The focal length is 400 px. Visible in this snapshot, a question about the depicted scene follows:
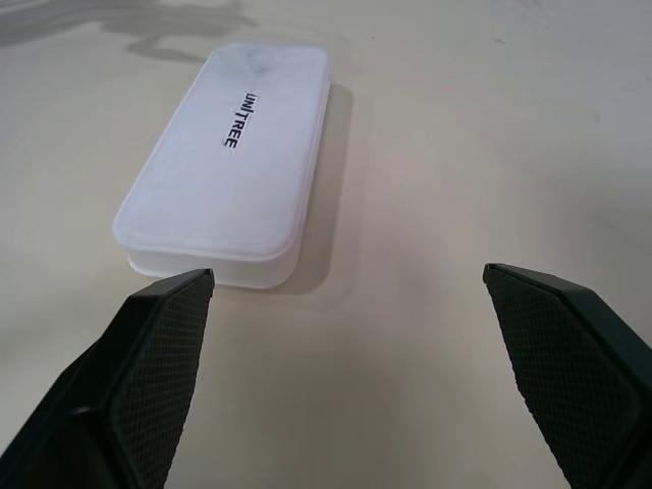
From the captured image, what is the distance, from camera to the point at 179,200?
0.570 feet

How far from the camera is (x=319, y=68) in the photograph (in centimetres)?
24.4

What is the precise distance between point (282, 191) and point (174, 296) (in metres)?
0.11

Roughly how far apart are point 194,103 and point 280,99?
0.151 ft

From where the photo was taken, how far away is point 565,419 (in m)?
0.07

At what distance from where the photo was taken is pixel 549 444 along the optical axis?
74mm

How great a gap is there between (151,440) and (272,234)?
4.30 inches

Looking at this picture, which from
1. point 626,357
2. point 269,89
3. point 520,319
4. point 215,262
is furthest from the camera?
point 269,89

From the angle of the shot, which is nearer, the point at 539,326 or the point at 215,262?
the point at 539,326

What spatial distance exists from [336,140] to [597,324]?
0.19 m

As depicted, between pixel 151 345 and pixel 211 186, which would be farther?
pixel 211 186

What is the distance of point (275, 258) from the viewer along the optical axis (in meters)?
0.16

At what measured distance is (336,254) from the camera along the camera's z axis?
19.0 cm

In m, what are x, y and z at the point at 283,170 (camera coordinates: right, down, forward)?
(-0.017, -0.034, 0.189)

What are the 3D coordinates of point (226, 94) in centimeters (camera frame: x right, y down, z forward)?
(-5.1, -8.2, 21.8)

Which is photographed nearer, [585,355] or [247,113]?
[585,355]

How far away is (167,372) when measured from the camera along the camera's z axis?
0.232 ft

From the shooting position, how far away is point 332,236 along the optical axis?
0.20 m

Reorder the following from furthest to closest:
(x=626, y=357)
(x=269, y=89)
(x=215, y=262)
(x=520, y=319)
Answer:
(x=269, y=89) → (x=215, y=262) → (x=520, y=319) → (x=626, y=357)

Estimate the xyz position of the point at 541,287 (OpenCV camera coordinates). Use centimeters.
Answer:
(4.3, 0.9, 7.8)

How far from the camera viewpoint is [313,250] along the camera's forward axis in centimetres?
19.2

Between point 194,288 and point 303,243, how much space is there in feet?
0.35
